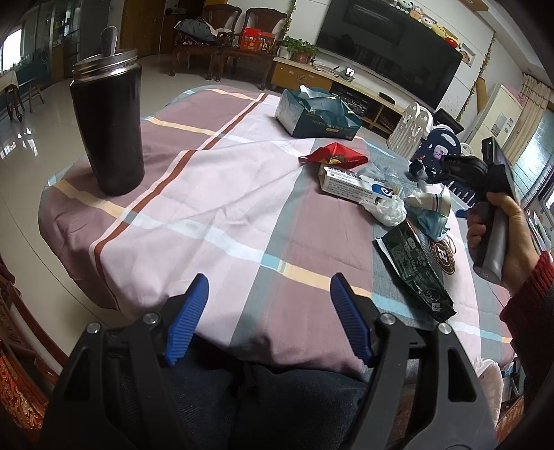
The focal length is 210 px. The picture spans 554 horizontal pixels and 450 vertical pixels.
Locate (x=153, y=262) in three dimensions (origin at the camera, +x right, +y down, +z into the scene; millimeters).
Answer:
(-97, 34, 160)

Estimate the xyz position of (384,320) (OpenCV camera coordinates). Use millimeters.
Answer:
(48, 40, 71)

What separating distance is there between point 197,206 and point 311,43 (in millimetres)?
2635

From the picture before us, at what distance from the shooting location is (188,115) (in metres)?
0.340

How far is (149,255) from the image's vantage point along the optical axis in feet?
0.530

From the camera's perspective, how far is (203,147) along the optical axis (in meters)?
0.286

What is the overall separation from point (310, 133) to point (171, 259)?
0.319m

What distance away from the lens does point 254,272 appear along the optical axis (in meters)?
0.182

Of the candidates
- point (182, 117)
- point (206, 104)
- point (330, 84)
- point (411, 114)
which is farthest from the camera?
point (330, 84)

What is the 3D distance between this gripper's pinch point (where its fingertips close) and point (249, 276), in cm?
5.2

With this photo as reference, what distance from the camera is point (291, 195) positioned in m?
0.258

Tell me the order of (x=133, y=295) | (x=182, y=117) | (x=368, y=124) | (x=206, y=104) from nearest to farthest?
(x=133, y=295)
(x=182, y=117)
(x=206, y=104)
(x=368, y=124)

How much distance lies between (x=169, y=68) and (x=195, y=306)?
10.738ft

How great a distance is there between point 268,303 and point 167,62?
147.46 inches

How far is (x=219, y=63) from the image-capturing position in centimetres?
184.3

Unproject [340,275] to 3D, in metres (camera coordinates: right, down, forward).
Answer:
(0.040, 0.029, 0.109)

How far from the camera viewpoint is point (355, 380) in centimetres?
13.9

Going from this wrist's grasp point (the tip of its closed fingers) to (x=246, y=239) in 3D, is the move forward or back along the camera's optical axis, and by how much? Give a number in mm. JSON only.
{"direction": "forward", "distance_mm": 71}

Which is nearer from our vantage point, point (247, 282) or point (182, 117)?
point (247, 282)

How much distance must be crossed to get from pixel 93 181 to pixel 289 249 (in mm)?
253

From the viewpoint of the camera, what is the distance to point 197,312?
95mm

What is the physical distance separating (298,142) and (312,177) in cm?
8.7

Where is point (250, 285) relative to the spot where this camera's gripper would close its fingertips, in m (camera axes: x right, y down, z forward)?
(-0.015, 0.018, 0.043)

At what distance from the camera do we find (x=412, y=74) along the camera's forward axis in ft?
5.217

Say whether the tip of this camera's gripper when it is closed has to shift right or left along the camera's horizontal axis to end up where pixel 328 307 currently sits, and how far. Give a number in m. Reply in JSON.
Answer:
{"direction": "right", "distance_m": 0.056}

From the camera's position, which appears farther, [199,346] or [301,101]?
[301,101]

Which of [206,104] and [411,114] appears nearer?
[206,104]
